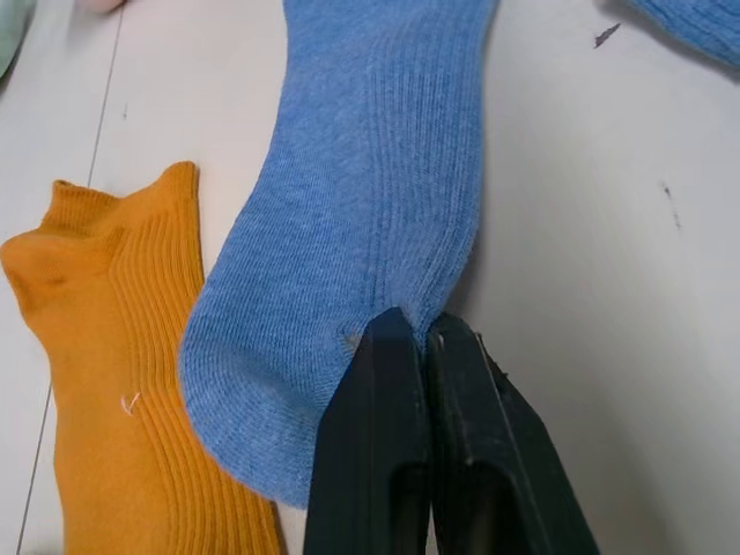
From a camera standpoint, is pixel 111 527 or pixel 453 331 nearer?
pixel 453 331

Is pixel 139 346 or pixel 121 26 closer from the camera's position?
pixel 139 346

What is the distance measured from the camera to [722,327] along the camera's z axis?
8.0 cm

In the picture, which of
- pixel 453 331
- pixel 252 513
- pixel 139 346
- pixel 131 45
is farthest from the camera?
pixel 131 45

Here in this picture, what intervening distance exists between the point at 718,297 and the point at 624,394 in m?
0.024

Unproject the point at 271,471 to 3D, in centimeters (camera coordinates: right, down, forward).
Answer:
(-2.0, 3.9, 9.1)

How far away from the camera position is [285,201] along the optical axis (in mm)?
134

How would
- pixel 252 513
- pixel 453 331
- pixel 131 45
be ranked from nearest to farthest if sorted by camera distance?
pixel 453 331 < pixel 252 513 < pixel 131 45

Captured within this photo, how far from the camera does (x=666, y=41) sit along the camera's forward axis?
102 millimetres

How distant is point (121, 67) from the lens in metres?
0.293

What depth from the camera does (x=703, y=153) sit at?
0.091 metres

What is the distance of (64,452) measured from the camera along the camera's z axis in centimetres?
16.5

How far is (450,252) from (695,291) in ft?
0.155

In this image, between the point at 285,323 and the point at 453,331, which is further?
the point at 285,323

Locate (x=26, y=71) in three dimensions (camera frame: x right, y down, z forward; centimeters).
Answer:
(-30.0, -18.0, 39.4)

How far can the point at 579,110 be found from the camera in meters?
0.108

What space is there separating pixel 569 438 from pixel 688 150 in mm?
64

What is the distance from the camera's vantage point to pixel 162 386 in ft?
0.474

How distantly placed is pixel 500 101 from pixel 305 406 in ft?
0.294

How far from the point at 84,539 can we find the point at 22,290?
0.107m

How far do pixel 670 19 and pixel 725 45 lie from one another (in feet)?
0.048

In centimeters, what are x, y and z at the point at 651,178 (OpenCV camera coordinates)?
(6.0, -2.1, 9.5)

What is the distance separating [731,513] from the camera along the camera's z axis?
72mm
